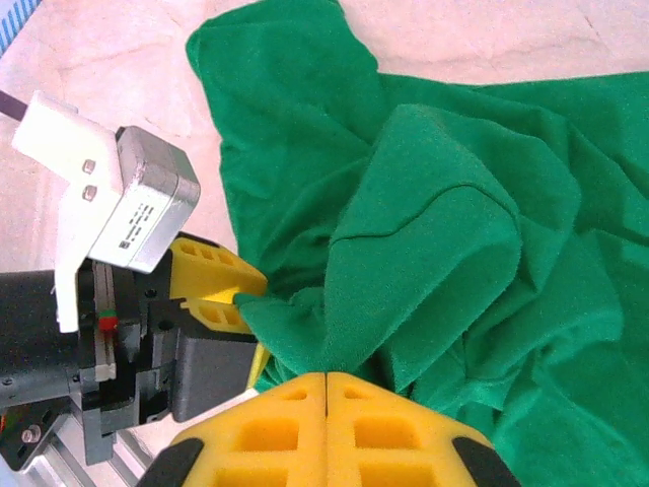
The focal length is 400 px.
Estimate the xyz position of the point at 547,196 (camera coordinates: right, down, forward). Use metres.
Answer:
(0.125, -0.027, 0.218)

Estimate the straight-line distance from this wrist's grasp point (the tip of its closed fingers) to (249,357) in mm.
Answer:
99

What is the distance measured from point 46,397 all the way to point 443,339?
0.163 meters

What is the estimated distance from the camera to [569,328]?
7.94 inches

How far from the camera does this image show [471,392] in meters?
0.206

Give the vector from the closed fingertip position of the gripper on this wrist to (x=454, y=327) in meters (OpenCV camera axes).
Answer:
(0.049, -0.005, 0.055)

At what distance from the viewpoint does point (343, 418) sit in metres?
0.069

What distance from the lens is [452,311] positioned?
0.148 meters

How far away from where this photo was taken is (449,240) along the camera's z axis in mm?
133

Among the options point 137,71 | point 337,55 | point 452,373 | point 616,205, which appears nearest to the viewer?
point 452,373

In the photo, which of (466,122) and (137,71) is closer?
(466,122)

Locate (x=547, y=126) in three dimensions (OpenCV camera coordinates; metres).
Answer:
(0.141, -0.073, 0.245)

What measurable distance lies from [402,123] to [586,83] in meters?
0.162

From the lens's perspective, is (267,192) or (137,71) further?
(137,71)

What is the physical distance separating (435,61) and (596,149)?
13.1cm

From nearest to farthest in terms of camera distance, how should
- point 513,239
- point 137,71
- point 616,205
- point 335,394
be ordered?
point 335,394, point 513,239, point 616,205, point 137,71

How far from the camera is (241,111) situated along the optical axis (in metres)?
0.317

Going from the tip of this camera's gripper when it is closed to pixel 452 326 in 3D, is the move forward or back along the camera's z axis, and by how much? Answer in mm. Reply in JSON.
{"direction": "forward", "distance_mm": 54}

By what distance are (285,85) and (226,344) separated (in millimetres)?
214

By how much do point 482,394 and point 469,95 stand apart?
0.641ft

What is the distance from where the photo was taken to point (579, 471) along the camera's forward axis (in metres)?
0.207

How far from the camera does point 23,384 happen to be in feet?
0.509

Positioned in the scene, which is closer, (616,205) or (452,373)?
(452,373)

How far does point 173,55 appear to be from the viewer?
1.238ft

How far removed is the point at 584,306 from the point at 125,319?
0.216m

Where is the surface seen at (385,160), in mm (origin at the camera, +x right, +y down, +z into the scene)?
(27, -34, 162)

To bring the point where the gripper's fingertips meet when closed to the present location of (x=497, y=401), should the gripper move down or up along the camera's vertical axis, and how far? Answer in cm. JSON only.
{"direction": "down", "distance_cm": 4.8}
